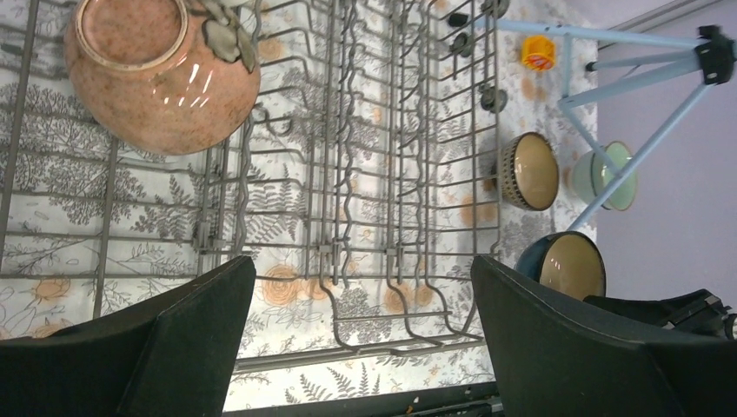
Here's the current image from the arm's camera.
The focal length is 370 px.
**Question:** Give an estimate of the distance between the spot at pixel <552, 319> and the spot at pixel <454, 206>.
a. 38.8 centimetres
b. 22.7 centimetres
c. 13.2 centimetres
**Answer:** a

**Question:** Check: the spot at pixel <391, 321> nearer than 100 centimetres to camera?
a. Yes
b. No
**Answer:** a

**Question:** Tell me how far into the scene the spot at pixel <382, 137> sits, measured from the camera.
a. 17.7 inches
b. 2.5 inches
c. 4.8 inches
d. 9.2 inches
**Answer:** a

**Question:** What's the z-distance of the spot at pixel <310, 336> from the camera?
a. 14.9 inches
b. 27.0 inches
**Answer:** a

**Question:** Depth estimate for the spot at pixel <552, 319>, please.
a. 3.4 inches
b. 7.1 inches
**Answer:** a

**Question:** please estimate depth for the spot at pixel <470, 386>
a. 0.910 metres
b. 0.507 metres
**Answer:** b

